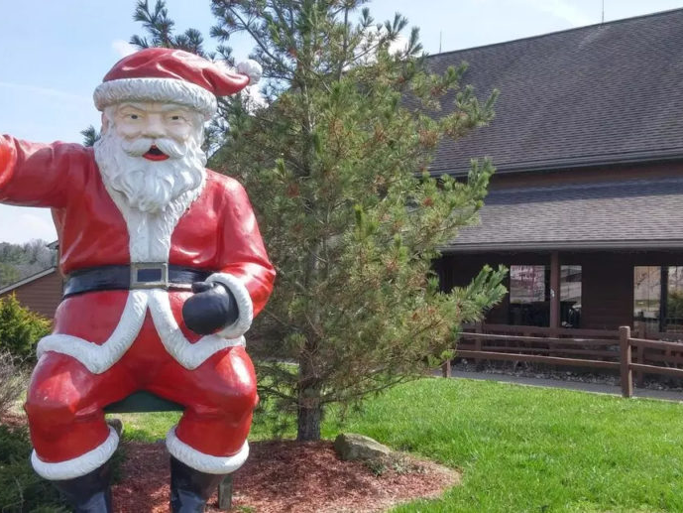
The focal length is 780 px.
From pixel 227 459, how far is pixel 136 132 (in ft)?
4.52

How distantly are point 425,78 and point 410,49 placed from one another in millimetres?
242

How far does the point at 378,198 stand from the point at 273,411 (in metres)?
1.78

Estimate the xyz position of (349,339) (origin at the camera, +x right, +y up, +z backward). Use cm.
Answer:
(5, -53, -500)

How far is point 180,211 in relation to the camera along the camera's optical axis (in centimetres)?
328

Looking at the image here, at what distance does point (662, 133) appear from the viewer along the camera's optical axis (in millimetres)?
14226

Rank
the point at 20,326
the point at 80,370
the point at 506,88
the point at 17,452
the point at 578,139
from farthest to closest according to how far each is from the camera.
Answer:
the point at 506,88, the point at 578,139, the point at 20,326, the point at 17,452, the point at 80,370

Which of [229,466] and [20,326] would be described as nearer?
[229,466]

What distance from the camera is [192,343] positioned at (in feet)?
10.1

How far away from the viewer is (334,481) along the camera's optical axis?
5395mm

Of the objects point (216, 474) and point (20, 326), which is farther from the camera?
point (20, 326)

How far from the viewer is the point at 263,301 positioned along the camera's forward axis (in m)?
3.30

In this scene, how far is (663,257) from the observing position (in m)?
13.8

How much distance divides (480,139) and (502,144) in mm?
822

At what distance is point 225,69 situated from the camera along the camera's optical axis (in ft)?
11.7

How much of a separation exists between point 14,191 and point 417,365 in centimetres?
309

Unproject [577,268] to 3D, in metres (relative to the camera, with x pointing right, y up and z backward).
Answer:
(4.49, -0.23, -15.05)

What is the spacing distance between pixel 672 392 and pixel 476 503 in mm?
6902

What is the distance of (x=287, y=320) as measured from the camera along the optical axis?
5258 millimetres

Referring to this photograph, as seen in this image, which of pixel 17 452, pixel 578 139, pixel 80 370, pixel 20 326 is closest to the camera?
pixel 80 370

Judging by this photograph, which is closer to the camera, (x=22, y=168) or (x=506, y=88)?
(x=22, y=168)

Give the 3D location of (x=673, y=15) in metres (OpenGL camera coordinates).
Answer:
(7.45, 5.41, -17.79)

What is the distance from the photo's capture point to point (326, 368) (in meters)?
5.22
